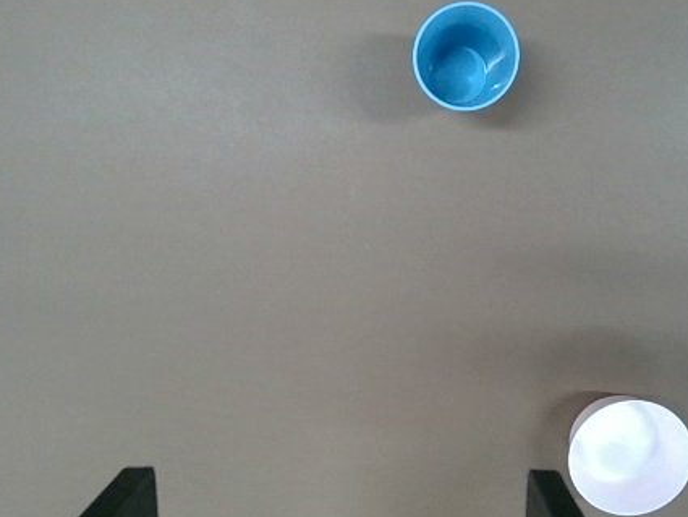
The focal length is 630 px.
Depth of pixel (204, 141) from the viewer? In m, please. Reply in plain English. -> Pixel (204, 141) lies at roughly 0.63 m from the camera.
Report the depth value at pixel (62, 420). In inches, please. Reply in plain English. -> The distance between the lens and pixel (62, 420) is 27 in.
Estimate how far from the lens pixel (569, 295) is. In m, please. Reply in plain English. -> Pixel (569, 295) sits 0.61 m from the camera.
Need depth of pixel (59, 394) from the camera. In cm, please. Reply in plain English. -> From where the picture was taken, pixel (59, 394) is about 68 cm away.
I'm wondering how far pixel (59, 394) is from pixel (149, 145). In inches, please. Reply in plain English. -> The distance of pixel (149, 145) from pixel (59, 394) is about 11 in.
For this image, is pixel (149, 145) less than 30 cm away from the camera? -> No.
